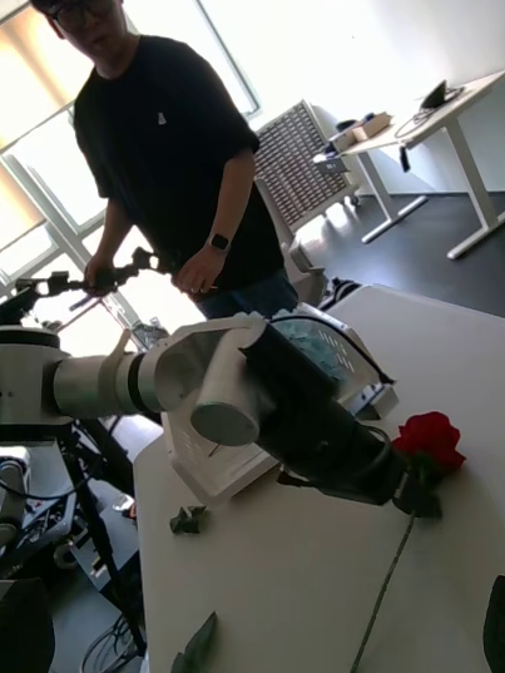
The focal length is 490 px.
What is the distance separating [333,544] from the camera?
61.5 cm

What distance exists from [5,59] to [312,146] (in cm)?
261.2

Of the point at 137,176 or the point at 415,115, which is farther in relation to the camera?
the point at 415,115

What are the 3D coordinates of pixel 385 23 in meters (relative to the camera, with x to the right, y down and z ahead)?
(0.785, -1.851, 2.925)

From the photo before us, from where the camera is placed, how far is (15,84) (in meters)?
4.070

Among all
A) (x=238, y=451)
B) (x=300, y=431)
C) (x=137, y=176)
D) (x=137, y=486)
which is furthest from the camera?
(x=137, y=176)

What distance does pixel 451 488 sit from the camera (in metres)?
0.584

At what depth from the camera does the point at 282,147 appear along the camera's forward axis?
441.2 centimetres

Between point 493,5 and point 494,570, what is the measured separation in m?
2.648

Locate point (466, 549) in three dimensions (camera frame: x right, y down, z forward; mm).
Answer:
(227, 226, 509)

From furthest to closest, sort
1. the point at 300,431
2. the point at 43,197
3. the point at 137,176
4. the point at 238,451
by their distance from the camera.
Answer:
1. the point at 43,197
2. the point at 137,176
3. the point at 238,451
4. the point at 300,431

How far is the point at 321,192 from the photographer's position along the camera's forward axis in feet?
14.961

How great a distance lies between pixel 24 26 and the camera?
12.994 ft

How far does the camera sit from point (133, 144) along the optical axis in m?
1.278

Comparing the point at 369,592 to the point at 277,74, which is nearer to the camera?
the point at 369,592

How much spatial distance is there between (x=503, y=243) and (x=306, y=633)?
2495 millimetres

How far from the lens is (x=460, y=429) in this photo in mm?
653

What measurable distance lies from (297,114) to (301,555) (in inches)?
171.74

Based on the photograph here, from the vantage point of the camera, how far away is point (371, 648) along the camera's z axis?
48.1cm

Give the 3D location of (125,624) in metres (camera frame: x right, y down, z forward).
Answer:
(-0.475, 1.083, 1.807)

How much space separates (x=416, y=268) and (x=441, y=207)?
2.616 ft

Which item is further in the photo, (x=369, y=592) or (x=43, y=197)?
(x=43, y=197)

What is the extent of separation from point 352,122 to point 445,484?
3.017 m
